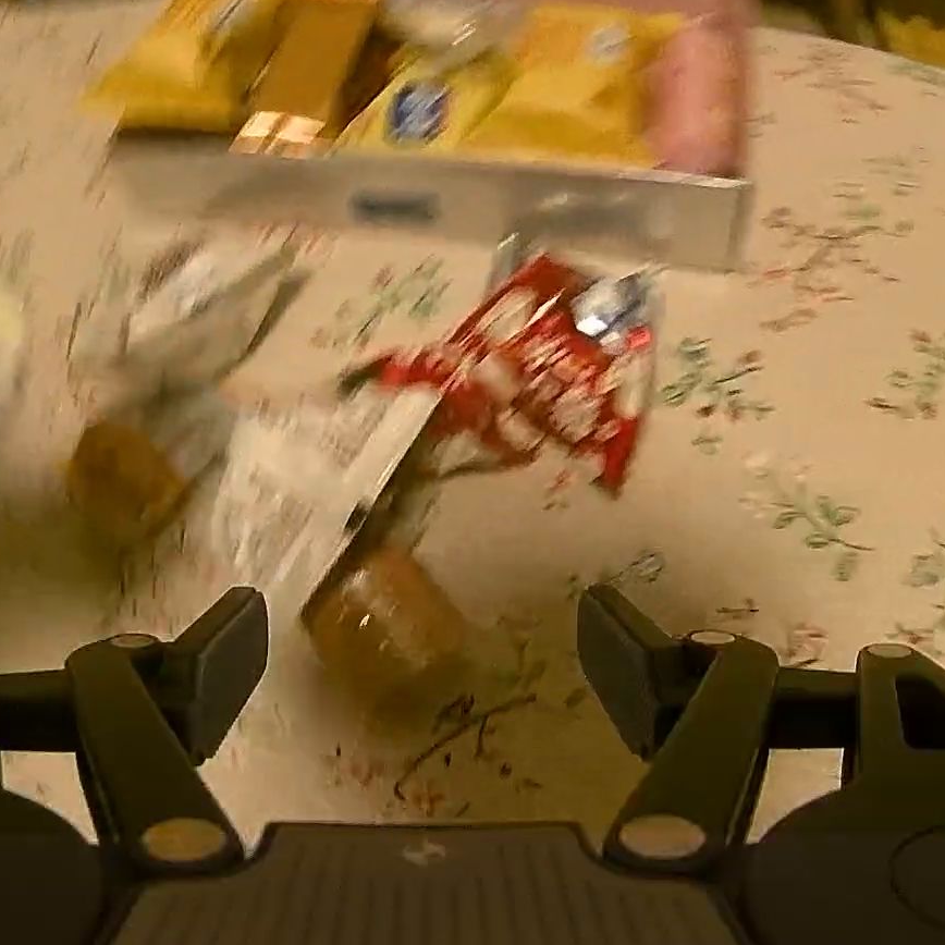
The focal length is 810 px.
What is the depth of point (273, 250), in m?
0.287
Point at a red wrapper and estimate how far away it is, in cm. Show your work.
Position in the image: (522, 380)
Opposite edges: (486, 448), (563, 263)
Apparent size = sqrt((563 - 486)^2 + (448 - 263)^2) = 200 px
Real size ≈ 6.3 cm
Distance = focal length * real size / apparent size = 810 * 6.3 / 200 = 25.5 cm
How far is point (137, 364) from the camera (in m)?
0.274
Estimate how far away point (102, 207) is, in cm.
35.4
